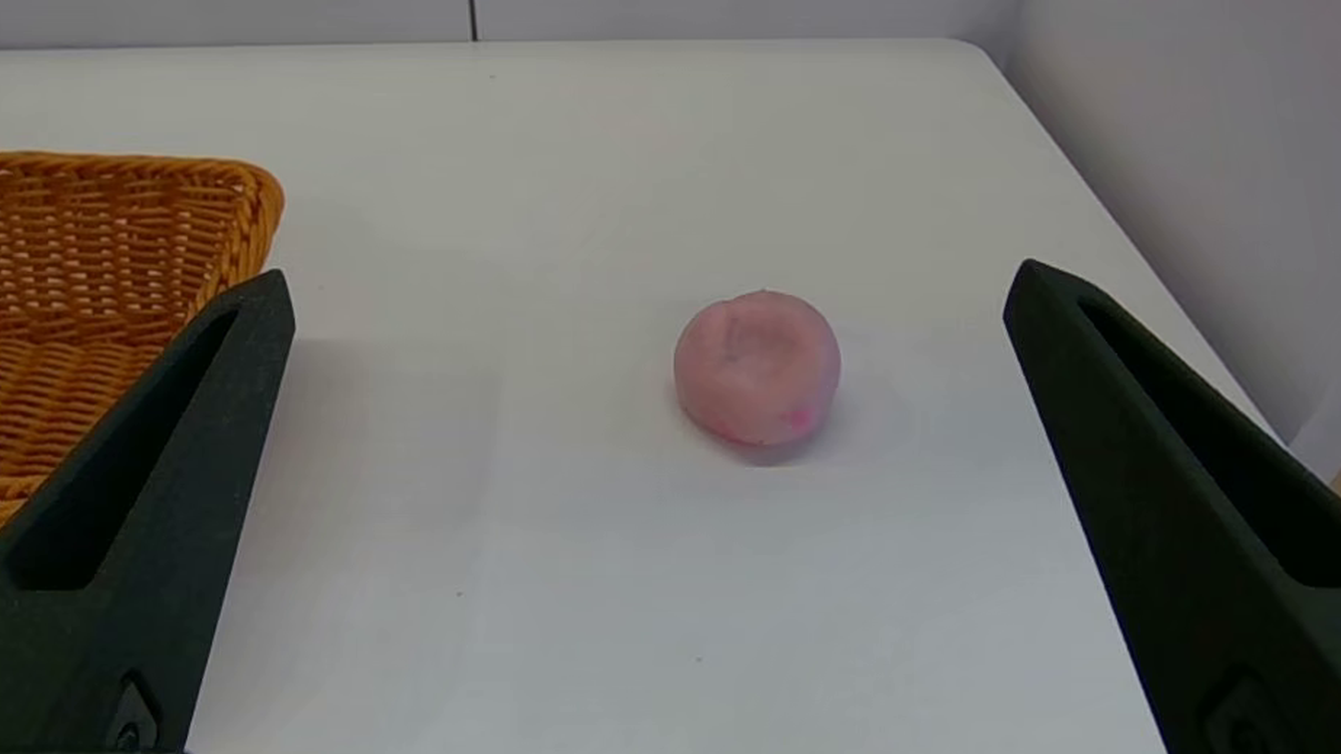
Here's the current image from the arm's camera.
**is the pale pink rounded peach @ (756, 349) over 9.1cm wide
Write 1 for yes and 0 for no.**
0

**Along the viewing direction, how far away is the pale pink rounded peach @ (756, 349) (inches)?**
13.3

